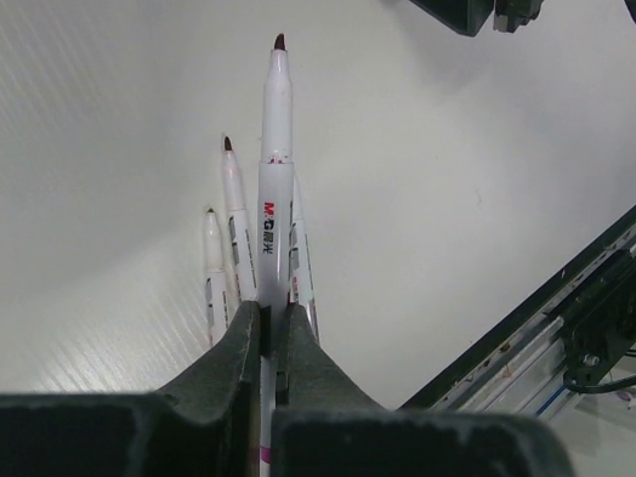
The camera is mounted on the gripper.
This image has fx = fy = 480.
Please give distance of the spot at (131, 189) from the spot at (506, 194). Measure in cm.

26.0 cm

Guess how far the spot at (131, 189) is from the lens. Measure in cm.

21.1 cm

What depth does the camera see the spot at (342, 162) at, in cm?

27.1 cm

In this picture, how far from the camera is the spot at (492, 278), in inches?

13.7 in

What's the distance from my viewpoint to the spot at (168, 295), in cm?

22.3 cm

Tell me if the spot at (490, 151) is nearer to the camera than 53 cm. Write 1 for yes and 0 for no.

1

